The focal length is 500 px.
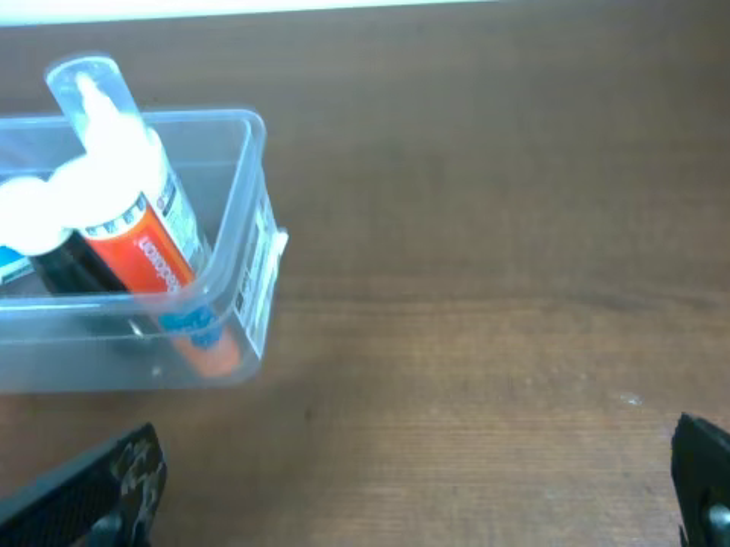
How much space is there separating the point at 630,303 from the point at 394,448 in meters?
0.170

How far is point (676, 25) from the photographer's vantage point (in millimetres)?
485

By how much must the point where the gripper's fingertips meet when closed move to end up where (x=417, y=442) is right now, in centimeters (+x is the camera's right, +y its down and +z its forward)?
(2.2, 5.4, 16.3)

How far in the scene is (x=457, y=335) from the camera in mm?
294

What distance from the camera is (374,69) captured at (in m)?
0.480

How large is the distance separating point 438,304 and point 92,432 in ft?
0.689

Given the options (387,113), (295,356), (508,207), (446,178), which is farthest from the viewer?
(387,113)

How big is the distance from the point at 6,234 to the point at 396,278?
0.667 feet

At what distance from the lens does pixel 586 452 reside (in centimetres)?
24.5

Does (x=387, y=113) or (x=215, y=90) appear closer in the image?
(x=387, y=113)

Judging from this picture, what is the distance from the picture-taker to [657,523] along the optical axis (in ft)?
0.726

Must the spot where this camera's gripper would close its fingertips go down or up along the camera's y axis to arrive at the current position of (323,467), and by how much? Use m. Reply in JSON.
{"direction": "down", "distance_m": 0.065}

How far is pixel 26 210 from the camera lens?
0.724 ft

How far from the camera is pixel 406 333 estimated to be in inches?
11.74

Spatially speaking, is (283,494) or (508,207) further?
(508,207)

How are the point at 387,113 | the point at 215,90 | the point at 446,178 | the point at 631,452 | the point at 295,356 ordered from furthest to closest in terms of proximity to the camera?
the point at 215,90 → the point at 387,113 → the point at 446,178 → the point at 295,356 → the point at 631,452

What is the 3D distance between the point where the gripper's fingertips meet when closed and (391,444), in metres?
0.173

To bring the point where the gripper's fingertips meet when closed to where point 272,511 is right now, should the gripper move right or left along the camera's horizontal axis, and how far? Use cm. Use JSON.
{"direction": "left", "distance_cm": 5.1}

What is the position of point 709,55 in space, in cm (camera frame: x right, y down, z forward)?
(33.1, -21.0, 44.8)

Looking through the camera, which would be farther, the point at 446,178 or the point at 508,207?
the point at 446,178

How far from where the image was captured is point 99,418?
0.937ft

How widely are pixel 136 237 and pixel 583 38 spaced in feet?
1.572

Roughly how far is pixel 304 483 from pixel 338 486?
0.017m

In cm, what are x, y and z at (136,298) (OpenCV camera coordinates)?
(-9.2, 1.0, 20.6)

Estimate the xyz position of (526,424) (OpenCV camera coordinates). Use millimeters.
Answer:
(86, 80, 257)

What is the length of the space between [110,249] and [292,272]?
0.490 ft

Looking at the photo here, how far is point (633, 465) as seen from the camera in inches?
9.37
